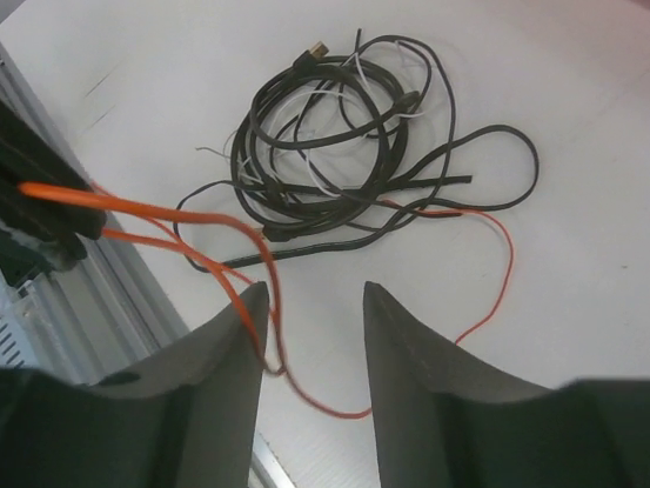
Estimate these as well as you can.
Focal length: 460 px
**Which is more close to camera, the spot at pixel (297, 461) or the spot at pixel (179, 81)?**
the spot at pixel (297, 461)

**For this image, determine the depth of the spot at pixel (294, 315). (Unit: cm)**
34.6cm

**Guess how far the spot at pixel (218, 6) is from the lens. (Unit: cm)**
47.2cm

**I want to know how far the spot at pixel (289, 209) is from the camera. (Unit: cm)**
36.1cm

